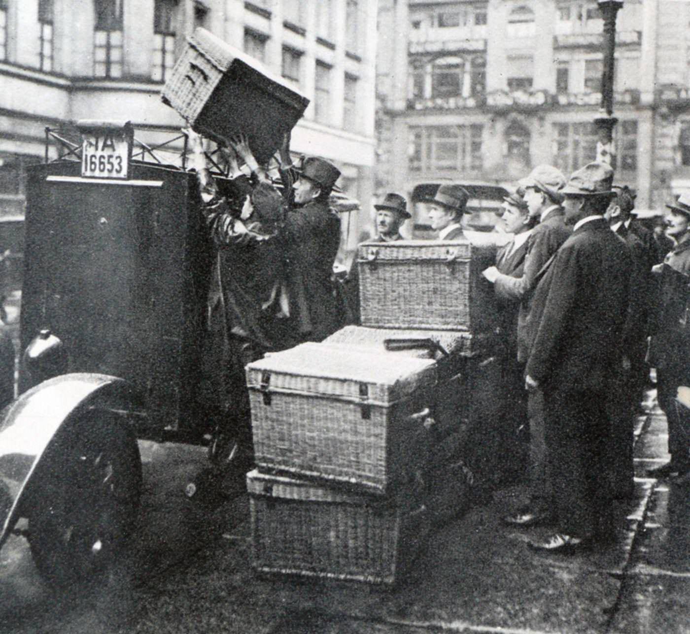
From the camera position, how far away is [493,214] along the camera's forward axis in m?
26.6

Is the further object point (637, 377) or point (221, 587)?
point (637, 377)

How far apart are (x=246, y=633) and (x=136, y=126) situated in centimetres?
1885

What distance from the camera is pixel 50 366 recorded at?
488 centimetres

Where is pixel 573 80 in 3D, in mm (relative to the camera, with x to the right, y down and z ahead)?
(13716, -14190, 52375)

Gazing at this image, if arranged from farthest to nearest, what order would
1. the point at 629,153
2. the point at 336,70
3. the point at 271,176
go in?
1. the point at 629,153
2. the point at 336,70
3. the point at 271,176

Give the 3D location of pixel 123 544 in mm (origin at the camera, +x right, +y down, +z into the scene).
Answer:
(-1178, 1212, 4648)

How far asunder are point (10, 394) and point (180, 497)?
5.06ft

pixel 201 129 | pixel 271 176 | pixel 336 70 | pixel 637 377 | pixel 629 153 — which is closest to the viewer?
pixel 201 129

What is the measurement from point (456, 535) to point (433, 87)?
53.0 metres

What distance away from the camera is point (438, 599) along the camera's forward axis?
164 inches

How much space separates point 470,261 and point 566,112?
162ft

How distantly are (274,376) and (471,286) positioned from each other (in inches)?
63.6

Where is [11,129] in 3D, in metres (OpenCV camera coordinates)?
(-7.61, -4.28, 19.88)

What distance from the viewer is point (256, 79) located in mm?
5352

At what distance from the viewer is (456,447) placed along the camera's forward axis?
533 centimetres

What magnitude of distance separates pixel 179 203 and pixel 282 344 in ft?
4.04

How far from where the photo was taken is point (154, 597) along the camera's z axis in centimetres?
411

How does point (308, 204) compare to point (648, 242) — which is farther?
point (648, 242)

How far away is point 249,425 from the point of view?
5.72m

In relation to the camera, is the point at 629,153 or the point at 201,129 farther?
the point at 629,153

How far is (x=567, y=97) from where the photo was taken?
51.9 metres

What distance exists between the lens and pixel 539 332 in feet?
15.9
